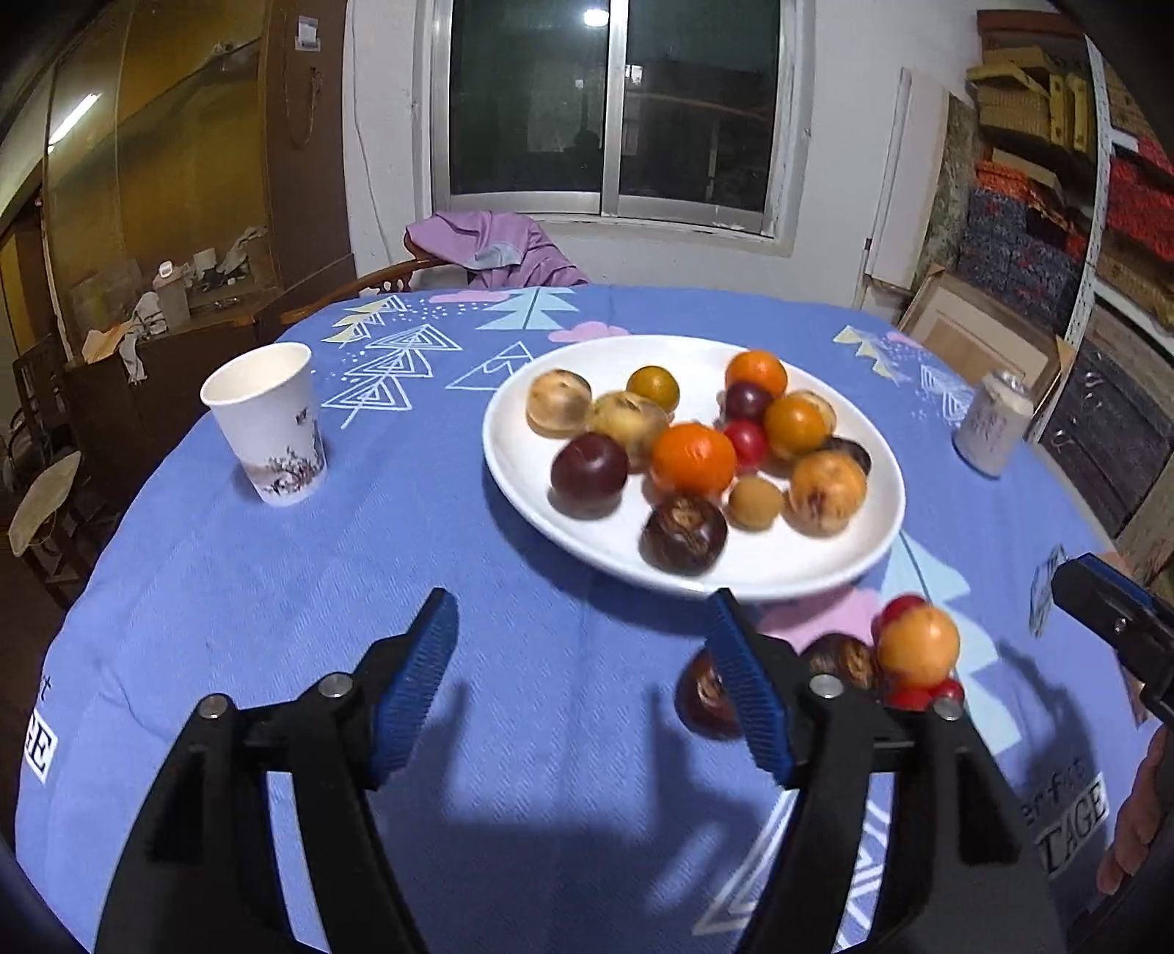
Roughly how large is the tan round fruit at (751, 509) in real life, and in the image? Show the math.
True size ≈ 2.8 cm
Edge pixels: (743, 528), (765, 478)
Size in the image = √((765 - 743)² + (528 - 478)²) = 55 px
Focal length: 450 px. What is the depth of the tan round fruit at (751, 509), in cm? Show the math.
Depth = focal length · true size / size in the image = 450 · 2.8 / 55 = 22.9 cm
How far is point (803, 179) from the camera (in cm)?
103.1
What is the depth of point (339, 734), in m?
0.060
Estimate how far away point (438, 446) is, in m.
0.288
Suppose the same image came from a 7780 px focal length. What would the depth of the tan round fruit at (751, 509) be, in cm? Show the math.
Depth = focal length · true size / size in the image = 7780 · 2.8 / 55 = 396.1 cm
